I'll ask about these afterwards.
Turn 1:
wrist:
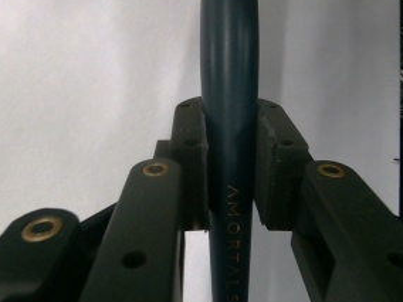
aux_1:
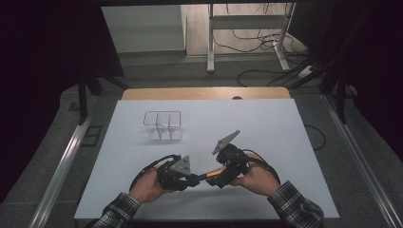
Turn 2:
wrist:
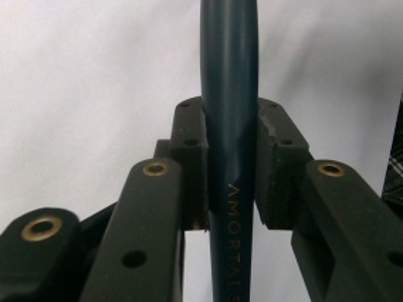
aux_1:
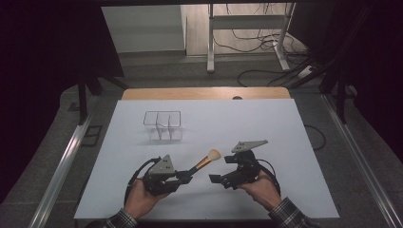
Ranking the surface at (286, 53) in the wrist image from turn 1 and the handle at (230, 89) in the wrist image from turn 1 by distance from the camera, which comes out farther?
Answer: The surface at (286, 53) in the wrist image from turn 1
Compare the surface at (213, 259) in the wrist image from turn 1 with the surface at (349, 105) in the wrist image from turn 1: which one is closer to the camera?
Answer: The surface at (213, 259) in the wrist image from turn 1
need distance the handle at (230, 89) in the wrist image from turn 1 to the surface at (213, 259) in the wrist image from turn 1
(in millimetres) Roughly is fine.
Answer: About 60 mm
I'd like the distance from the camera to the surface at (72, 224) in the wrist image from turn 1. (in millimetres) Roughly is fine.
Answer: About 64 mm
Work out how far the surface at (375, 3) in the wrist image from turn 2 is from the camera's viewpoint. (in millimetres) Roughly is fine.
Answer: About 310 mm
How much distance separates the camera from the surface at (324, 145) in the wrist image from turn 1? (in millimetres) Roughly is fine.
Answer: About 167 mm
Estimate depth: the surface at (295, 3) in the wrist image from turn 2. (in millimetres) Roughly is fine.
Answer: About 298 mm
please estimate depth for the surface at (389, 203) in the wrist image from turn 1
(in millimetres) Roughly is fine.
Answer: About 156 mm
